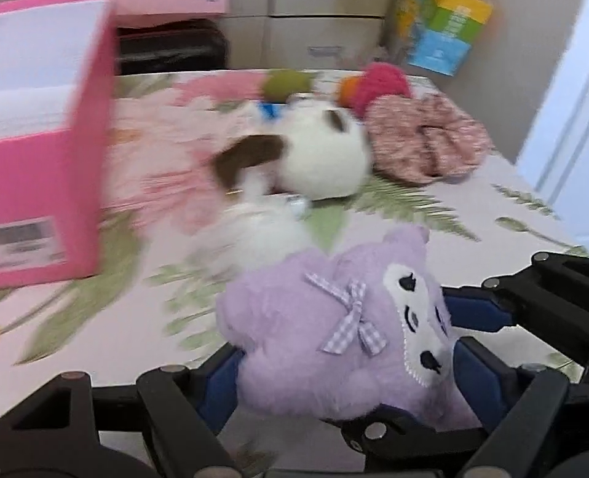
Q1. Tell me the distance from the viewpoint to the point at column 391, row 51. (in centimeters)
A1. 120.6 cm

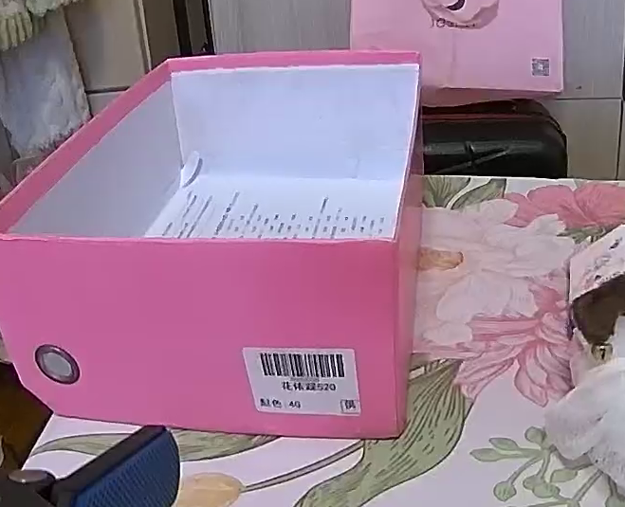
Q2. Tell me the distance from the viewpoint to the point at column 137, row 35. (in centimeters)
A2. 126.7 cm

